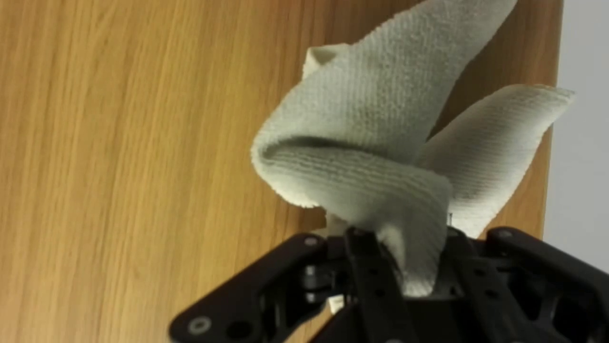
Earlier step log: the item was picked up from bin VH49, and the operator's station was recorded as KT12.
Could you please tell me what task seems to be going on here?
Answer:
Handling a cloth
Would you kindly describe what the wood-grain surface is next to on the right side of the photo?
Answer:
The wood-grain surface is next to a plain grey area.
Estimate depth: the white cloth located at (371, 105). I need it in meters.
Answer:
0.124
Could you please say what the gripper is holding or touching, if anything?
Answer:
The gripper is holding a whitish, ribbed cloth.
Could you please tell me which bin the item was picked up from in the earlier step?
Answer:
Bin VH49
